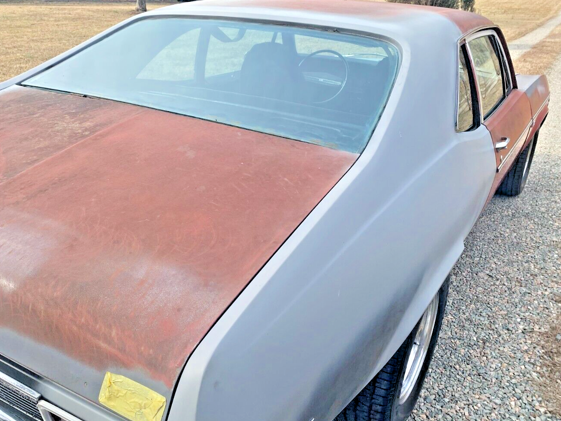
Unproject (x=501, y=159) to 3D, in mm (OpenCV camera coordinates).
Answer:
(1105, -253, 2649)

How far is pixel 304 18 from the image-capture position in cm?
227

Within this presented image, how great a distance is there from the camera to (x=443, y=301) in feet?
6.71

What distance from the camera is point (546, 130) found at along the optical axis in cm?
645

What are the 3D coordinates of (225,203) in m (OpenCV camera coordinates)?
(-0.16, -0.02, 1.48)

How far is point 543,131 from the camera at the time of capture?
6.40m

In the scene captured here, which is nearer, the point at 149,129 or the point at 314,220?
the point at 314,220

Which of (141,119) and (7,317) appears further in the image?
(141,119)

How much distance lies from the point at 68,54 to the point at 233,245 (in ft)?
6.34

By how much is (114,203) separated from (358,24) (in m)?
1.32

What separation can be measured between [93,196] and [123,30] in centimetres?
152

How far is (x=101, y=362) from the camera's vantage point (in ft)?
3.67

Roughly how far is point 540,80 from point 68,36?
10303 mm

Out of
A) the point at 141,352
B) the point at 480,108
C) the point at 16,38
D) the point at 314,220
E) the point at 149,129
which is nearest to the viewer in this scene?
the point at 141,352

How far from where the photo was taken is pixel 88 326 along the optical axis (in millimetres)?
1151

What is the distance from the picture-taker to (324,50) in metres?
2.51

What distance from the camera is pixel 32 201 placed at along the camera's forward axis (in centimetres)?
150

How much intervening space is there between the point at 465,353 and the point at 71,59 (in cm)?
244

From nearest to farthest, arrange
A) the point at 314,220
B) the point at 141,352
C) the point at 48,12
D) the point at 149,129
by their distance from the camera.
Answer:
1. the point at 141,352
2. the point at 314,220
3. the point at 149,129
4. the point at 48,12

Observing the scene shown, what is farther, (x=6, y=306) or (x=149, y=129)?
(x=149, y=129)

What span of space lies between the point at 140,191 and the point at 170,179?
108mm

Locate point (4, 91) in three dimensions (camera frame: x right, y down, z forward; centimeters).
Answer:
(-133, -58, 248)

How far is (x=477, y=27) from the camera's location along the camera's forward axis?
279 cm
